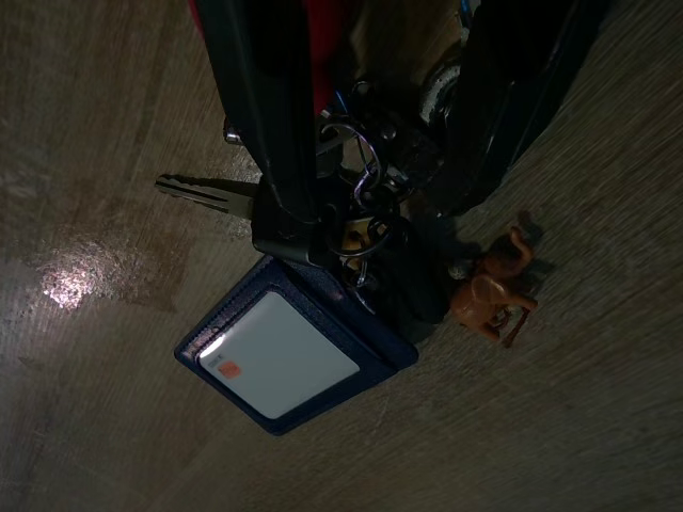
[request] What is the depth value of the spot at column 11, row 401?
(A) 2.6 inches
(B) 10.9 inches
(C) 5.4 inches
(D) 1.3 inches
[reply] (B) 10.9 inches
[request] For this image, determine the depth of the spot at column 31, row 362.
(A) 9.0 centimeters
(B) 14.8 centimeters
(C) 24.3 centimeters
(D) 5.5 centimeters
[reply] (C) 24.3 centimeters
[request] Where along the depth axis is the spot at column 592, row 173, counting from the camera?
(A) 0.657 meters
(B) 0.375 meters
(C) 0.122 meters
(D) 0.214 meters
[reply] (C) 0.122 meters
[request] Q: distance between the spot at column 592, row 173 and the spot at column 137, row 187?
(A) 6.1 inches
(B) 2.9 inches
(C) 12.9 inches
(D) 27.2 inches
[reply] (A) 6.1 inches
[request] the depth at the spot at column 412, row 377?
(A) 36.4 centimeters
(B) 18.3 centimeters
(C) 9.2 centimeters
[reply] (B) 18.3 centimeters
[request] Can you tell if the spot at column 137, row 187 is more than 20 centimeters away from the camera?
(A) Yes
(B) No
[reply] (B) No
